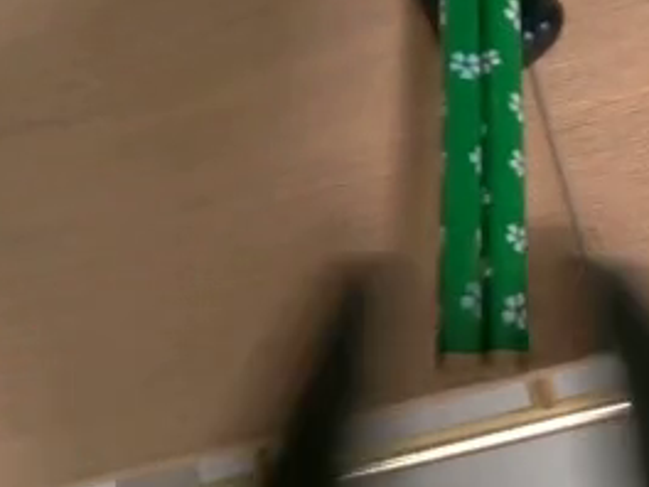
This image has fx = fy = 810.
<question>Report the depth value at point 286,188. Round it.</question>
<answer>Roughly 17 cm.</answer>
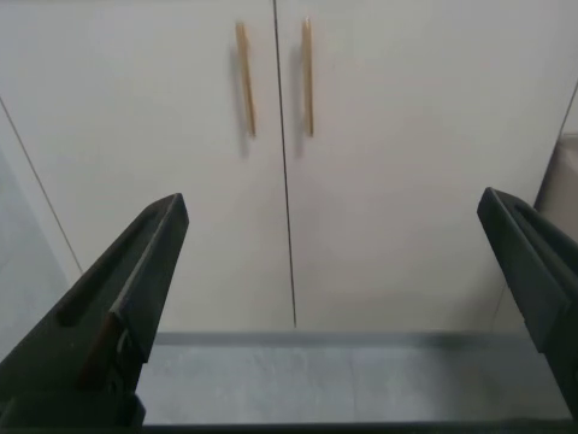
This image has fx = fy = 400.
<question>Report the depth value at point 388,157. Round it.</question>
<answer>Roughly 58 cm.</answer>
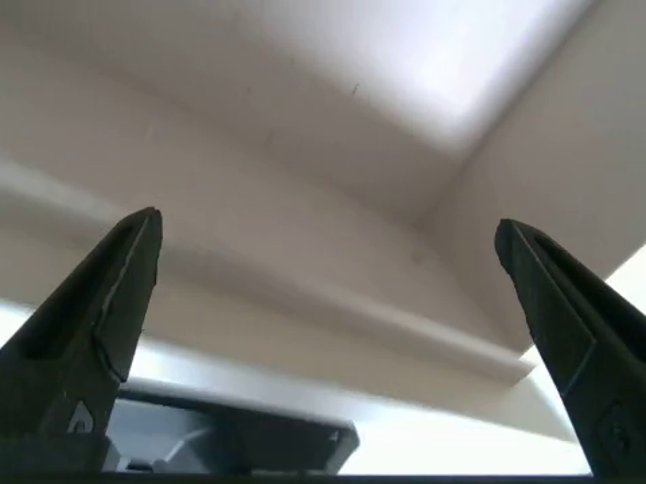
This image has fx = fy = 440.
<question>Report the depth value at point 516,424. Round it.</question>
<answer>Roughly 22 cm.</answer>
